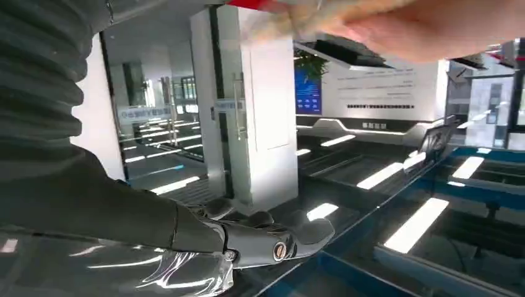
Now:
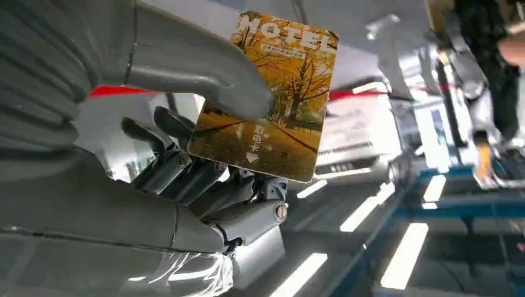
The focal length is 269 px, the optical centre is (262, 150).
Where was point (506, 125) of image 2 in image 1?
out of view
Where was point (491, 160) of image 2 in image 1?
out of view
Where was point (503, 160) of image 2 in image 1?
out of view
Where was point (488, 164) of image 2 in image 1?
out of view
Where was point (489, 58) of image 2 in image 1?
out of view
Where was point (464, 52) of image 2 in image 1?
out of view
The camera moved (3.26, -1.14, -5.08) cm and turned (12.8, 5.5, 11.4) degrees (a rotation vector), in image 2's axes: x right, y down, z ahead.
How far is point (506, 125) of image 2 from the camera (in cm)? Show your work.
Match in image 1: out of view, so can't triangulate
Estimated depth ≈ 145.6 cm
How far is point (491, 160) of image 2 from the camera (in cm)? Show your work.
Match in image 1: out of view, so can't triangulate
Estimated depth ≈ 158.6 cm
